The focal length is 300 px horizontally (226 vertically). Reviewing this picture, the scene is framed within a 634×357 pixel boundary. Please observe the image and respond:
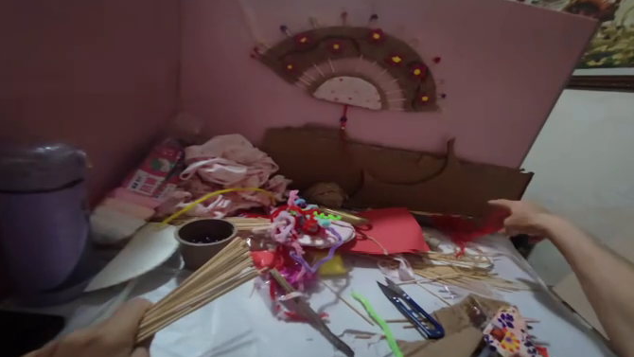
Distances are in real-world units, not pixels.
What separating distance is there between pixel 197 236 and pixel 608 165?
1867 mm

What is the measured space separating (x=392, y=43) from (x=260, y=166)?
40.9cm

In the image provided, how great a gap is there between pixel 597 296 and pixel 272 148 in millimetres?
593

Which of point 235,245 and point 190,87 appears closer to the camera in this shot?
point 235,245

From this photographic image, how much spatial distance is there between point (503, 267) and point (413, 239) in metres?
0.180

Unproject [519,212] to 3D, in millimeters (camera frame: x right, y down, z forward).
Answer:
(310, 68, 424)

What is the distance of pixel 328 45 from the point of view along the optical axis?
521 mm

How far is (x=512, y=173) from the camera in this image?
25.66 inches

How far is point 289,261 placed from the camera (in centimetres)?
44.6

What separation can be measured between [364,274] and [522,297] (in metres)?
0.246

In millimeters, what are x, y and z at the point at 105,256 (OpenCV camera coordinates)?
(-267, 129, 429)

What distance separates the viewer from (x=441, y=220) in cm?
60.4

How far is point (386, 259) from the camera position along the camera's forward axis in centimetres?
50.0

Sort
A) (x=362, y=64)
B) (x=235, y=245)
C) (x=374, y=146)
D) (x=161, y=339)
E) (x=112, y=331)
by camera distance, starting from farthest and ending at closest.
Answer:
(x=374, y=146), (x=362, y=64), (x=161, y=339), (x=235, y=245), (x=112, y=331)

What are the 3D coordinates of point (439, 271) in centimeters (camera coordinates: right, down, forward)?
(20.4, 20.3, 48.7)

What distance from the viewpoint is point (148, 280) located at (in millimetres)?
413

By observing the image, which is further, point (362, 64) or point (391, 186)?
point (391, 186)

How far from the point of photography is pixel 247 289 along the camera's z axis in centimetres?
41.9

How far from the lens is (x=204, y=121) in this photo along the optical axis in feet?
2.059

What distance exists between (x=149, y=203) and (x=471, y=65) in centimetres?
65.8

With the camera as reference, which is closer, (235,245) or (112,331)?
(112,331)

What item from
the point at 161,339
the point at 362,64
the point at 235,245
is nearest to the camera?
the point at 235,245

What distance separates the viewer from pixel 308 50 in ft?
1.738
